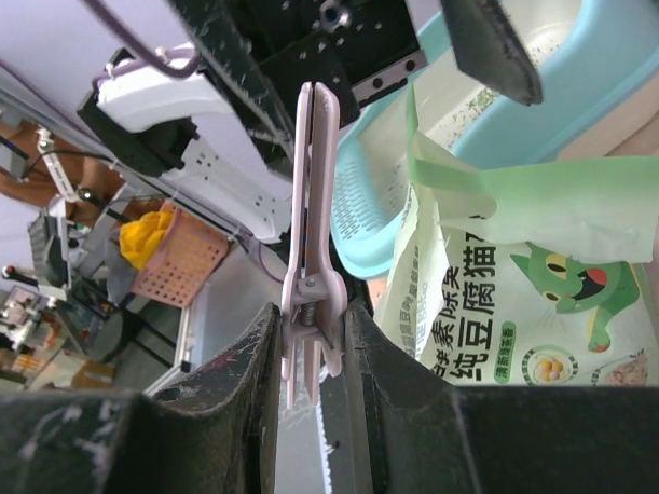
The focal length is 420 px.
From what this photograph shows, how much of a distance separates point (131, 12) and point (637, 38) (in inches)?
28.96

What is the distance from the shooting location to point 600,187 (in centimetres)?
30.1

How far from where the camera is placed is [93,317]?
298.0 centimetres

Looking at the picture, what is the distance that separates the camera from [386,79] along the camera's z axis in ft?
0.757

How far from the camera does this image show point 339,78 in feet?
0.725

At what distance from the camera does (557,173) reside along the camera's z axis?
1.005 ft

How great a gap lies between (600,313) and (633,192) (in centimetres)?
9.0

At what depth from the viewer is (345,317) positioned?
0.458ft

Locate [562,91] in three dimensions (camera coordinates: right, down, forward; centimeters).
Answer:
(23.1, -15.5, 41.7)

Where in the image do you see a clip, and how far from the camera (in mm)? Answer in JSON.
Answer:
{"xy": [313, 175], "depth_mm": 135}

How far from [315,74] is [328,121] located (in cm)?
10.5

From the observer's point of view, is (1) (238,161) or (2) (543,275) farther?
(1) (238,161)

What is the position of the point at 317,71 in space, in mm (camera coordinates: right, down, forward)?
(-6, -90, 218)

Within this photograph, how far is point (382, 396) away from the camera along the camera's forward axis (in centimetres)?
7.2

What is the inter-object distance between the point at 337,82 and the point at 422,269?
0.176 metres

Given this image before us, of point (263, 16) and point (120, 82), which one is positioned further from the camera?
point (120, 82)

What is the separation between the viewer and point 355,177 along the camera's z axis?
2.233 ft
